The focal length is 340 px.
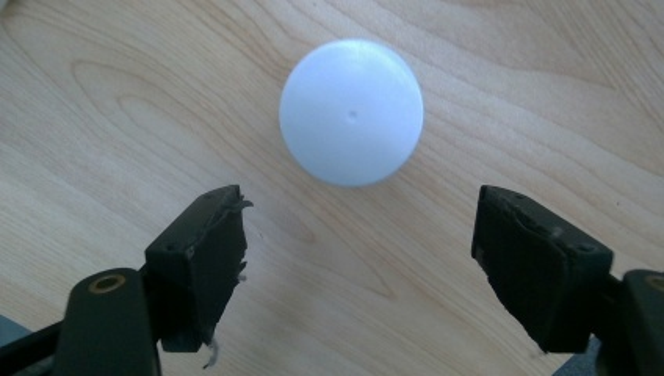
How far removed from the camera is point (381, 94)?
0.092 m

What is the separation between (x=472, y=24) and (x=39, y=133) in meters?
0.187

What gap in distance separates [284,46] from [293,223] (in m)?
0.076

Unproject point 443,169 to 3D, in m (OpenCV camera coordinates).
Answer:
(0.050, -0.008, 0.152)

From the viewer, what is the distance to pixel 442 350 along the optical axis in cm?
17.6

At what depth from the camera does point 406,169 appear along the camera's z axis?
0.152 meters

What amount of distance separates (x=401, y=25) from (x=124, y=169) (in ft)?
0.438

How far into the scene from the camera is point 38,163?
0.485 ft

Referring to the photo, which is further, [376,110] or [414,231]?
[414,231]

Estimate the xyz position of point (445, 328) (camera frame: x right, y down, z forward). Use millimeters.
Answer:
(58, 72, 173)

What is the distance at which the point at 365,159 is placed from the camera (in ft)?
0.317

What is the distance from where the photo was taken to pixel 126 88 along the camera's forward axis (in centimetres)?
14.1

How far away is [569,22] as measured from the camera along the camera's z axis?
0.454ft

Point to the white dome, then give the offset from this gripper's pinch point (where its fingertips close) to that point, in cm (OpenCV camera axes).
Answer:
(351,112), offset (-0.3, -2.7, -1.9)

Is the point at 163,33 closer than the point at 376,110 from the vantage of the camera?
No

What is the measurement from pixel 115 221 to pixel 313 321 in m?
0.105

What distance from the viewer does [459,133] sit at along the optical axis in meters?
0.148

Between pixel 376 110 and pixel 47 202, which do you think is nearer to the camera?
pixel 376 110
